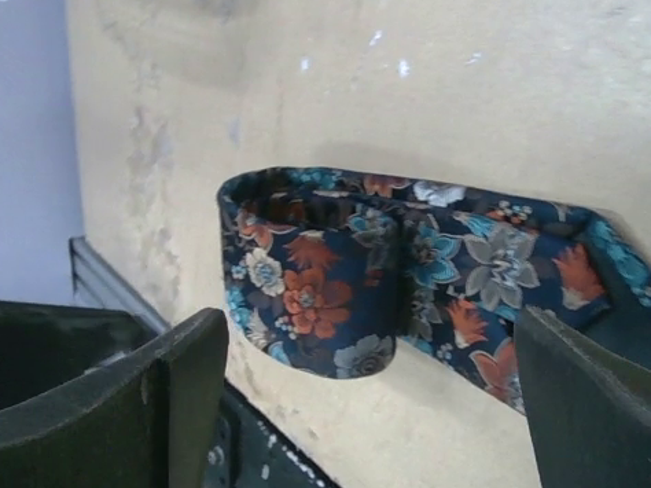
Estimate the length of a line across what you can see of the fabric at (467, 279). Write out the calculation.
Physical span: about 7.3 cm
Edge pixels: (452, 367), (483, 190)
Apparent span = sqrt((483 - 452)^2 + (367 - 190)^2) = 180 px
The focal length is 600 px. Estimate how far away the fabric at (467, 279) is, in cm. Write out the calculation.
Depth = focal length * physical span / apparent span = 600 * 7.3 / 180 = 24.3 cm
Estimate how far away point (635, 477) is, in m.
0.082
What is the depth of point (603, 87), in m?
0.183
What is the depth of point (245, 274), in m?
0.252
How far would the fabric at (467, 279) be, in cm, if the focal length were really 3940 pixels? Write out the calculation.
Depth = focal length * physical span / apparent span = 3940 * 7.3 / 180 = 159.8 cm
